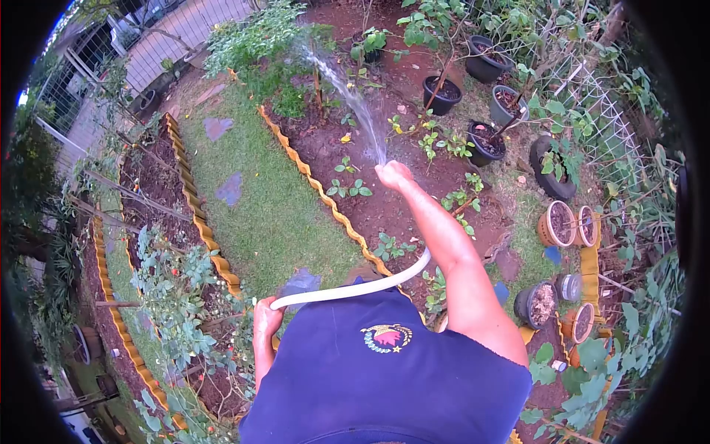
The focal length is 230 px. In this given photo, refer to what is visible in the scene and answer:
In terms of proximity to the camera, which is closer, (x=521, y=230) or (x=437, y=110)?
(x=521, y=230)

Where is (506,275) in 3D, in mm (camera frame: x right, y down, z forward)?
(1290, 469, 1453)

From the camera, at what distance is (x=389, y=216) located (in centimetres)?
152.1

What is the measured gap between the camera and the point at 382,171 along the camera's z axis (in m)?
0.57

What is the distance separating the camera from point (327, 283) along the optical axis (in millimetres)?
1456

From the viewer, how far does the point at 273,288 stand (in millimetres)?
1442

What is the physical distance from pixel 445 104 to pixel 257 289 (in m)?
2.24

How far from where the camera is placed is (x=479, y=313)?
0.770 ft

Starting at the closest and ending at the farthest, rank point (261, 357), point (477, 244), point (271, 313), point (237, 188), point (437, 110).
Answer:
point (261, 357) → point (271, 313) → point (477, 244) → point (237, 188) → point (437, 110)

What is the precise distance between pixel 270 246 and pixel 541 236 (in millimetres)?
2294

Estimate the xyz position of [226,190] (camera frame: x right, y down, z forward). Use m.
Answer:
(-0.966, -0.221, 1.638)

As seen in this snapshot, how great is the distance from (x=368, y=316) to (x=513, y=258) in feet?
5.89

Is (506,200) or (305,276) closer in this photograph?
(305,276)

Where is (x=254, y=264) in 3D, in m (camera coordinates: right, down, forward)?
(-0.658, 0.333, 1.491)

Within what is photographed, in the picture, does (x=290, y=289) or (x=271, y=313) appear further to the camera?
(x=290, y=289)

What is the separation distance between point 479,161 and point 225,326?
2408 millimetres

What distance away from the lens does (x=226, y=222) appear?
1.56 m

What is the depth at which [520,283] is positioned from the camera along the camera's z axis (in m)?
1.43

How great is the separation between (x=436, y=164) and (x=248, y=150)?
4.994 ft

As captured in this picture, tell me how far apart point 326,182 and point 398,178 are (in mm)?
1063

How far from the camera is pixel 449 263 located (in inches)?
15.39

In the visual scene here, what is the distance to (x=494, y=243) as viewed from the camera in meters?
1.41

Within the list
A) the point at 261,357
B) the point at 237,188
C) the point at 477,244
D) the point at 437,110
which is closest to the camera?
the point at 261,357
